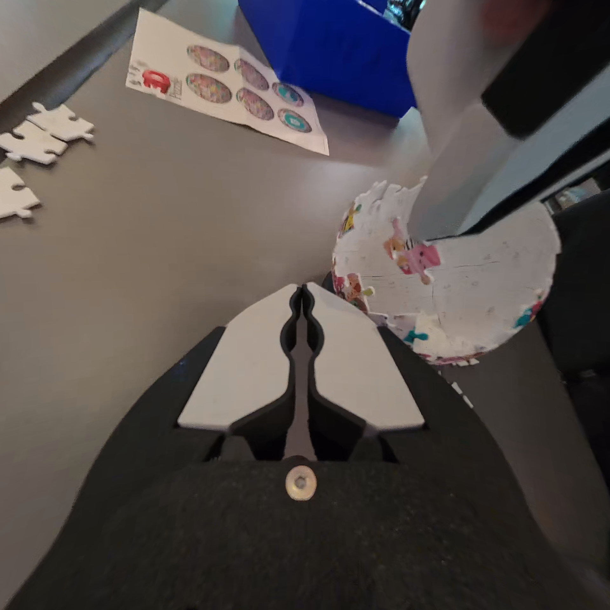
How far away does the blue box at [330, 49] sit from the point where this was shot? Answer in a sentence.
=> The blue box at [330, 49] sits about 32.7 cm away.
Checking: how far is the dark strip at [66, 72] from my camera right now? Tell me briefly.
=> 20.3 cm, roughly.
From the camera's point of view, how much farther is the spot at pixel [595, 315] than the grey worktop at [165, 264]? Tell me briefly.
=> 13.0 cm.
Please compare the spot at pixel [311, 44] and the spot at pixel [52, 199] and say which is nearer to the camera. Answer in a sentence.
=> The nearer one is the spot at pixel [52, 199].
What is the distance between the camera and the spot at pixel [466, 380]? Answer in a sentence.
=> It's 25.4 cm away.
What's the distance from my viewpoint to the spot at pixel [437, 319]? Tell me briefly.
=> Close to 14.1 cm.
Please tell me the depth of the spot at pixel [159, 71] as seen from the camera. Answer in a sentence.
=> Its depth is about 25.1 cm.
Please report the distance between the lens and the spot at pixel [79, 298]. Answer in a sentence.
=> The depth is 14.3 cm.
